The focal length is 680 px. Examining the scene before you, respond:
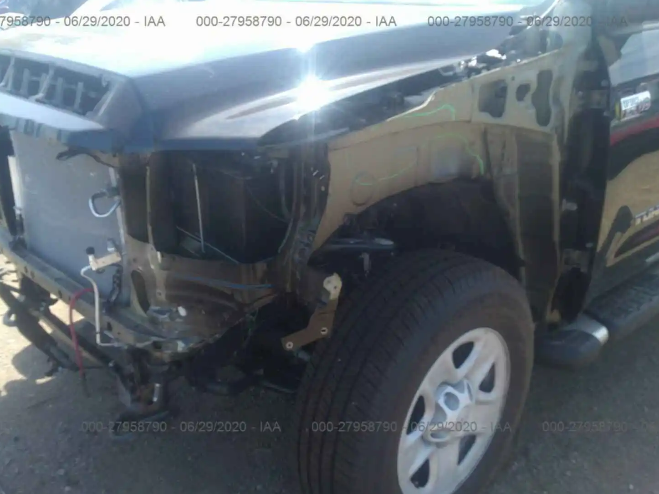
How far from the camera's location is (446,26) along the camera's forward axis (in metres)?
2.39

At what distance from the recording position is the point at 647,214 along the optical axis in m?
2.94

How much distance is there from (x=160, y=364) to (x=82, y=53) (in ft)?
3.17

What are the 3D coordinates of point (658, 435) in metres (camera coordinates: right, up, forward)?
(1.44, -0.83, 3.01)

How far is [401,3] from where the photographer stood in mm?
2729

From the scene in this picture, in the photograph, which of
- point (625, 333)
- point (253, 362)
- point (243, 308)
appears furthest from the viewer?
point (625, 333)

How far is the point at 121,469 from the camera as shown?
2778 mm

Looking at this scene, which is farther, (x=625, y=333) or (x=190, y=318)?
(x=625, y=333)

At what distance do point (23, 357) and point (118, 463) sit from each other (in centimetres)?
111

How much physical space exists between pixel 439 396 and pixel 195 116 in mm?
1209

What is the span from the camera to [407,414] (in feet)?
6.82

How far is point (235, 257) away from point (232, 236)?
6 cm

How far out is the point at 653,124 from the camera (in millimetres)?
2695

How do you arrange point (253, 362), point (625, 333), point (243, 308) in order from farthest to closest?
point (625, 333), point (253, 362), point (243, 308)

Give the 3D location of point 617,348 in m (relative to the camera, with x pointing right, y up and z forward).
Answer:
(1.53, -0.54, 3.66)

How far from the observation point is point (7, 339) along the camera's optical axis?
3738 mm

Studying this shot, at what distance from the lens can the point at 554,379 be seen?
11.1 ft

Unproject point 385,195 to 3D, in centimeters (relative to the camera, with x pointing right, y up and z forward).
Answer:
(17, 15, 204)

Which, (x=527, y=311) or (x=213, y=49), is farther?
(x=527, y=311)

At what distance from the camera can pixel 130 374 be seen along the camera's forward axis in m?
2.09

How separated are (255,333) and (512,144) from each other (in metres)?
1.07

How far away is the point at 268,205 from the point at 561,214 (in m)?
1.25

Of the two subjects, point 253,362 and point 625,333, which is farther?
point 625,333
